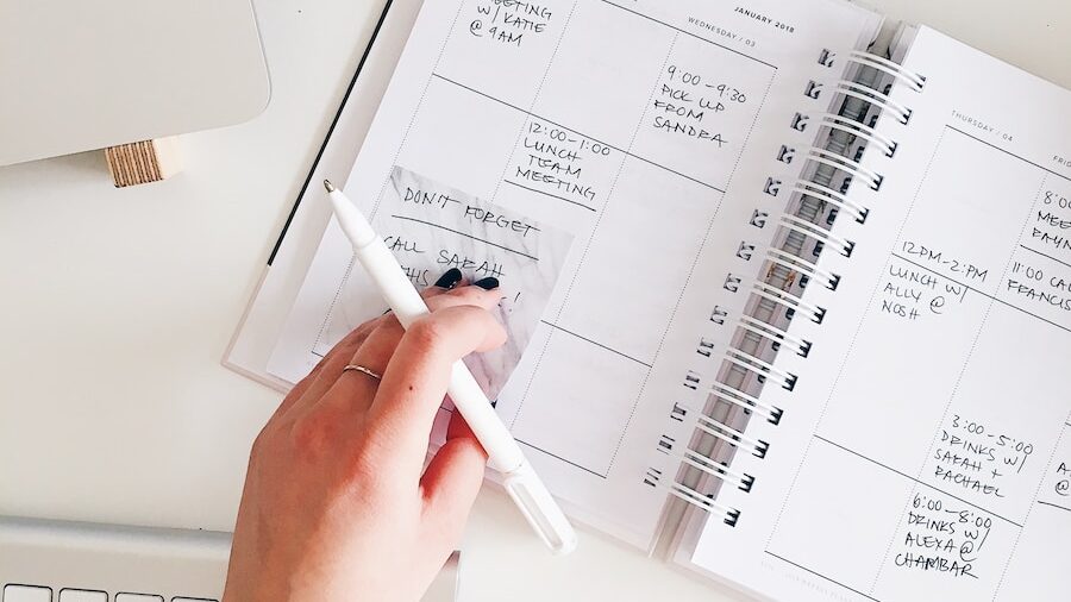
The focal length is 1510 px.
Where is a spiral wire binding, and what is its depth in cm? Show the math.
Position in the image: (781, 286)
Edge pixels: (688, 503), (881, 57)
Size in the image = √((881 - 688)² + (503 - 57)²) = 486 px
True size ≈ 16.7 cm
Depth = focal length × true size / size in the image = 1510 × 16.7 / 486 = 51.9 cm
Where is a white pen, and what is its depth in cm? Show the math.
Position in the image: (459, 383)
Edge pixels: (324, 180), (570, 551)
Size in the image = √((570 - 324)² + (551 - 180)²) = 445 px
True size ≈ 14.4 cm
Depth = focal length × true size / size in the image = 1510 × 14.4 / 445 = 48.9 cm
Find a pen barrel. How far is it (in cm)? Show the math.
Position in the image: (459, 371)
Edge pixels: (367, 245), (514, 466)
Size in the image = √((514 - 367)² + (466 - 245)²) = 265 px
True size ≈ 8.6 cm
Depth = focal length × true size / size in the image = 1510 × 8.6 / 265 = 49.0 cm
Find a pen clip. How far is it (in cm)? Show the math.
Position in the image: (540, 509)
Edge pixels: (513, 470), (569, 552)
Size in the image = √((569 - 513)² + (552 - 470)²) = 99 px
True size ≈ 3.3 cm
Depth = focal length × true size / size in the image = 1510 × 3.3 / 99 = 50.3 cm
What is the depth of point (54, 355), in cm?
54.1
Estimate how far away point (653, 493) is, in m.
0.525
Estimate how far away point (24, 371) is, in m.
0.541
